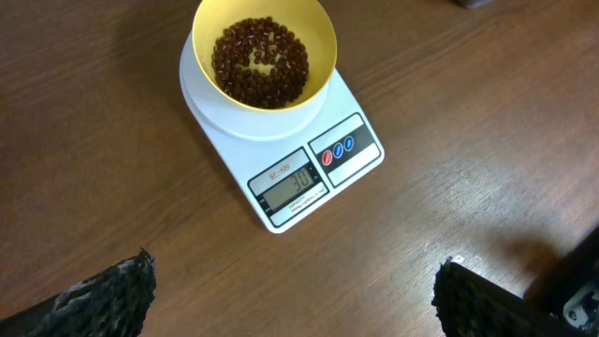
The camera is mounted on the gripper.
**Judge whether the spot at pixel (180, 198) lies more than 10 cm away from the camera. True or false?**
true

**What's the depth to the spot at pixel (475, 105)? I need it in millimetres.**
390 mm

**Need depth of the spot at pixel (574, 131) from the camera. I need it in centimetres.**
42.0 cm

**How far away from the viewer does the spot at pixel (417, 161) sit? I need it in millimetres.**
362 mm

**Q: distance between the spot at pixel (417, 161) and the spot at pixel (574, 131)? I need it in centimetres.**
25.3 cm

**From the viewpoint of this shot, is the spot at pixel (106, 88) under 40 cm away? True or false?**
true

